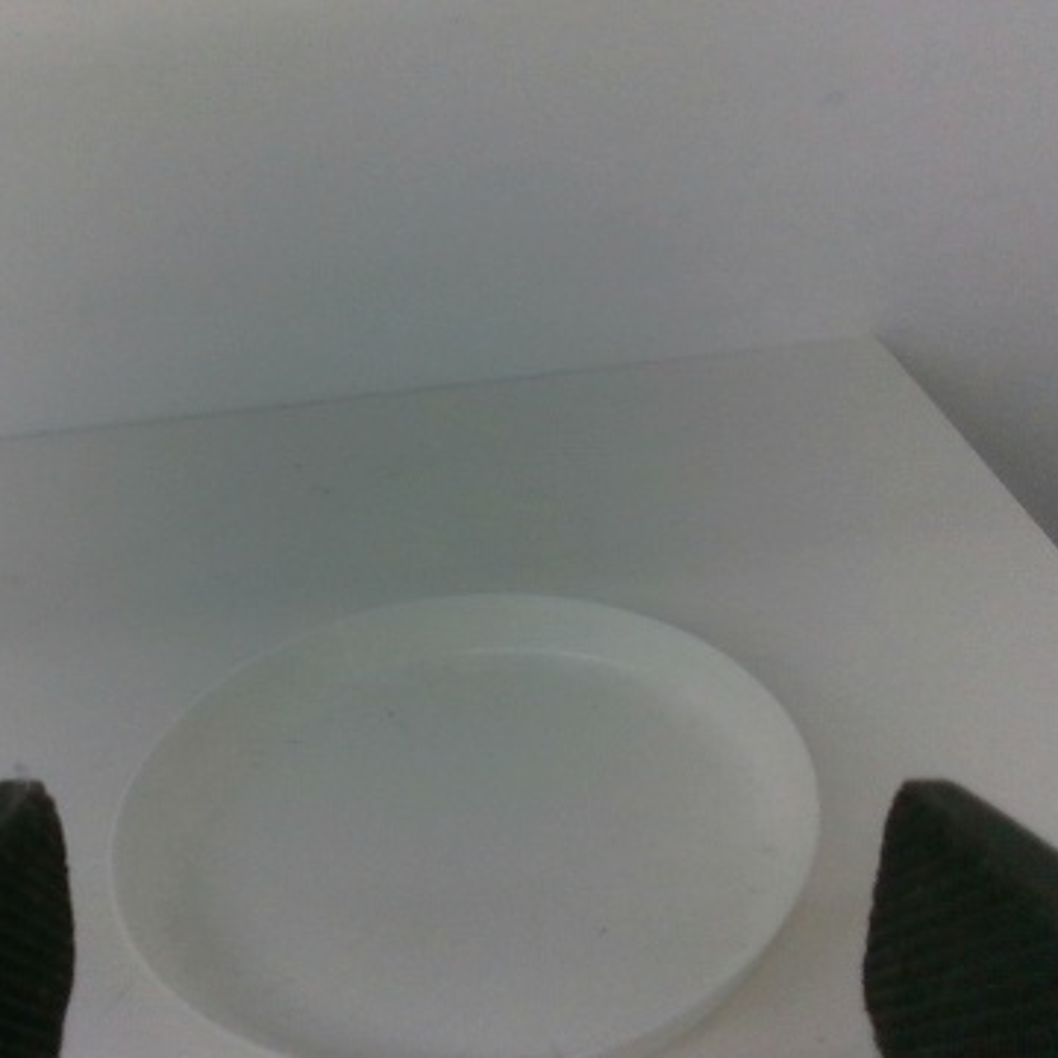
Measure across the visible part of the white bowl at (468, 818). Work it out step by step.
True size ≈ 18.1 cm
Edge pixels: (119, 825), (818, 825)
Size in the image = 818 − 119 = 699 px
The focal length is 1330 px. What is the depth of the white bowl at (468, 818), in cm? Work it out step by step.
Depth = focal length × true size / size in the image = 1330 × 18.1 / 699 = 34.4 cm
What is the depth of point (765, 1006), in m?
0.301
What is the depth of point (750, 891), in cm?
32.6
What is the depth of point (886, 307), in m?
0.628
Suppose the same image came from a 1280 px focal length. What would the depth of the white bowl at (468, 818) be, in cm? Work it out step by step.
Depth = focal length × true size / size in the image = 1280 × 18.1 / 699 = 33.1 cm
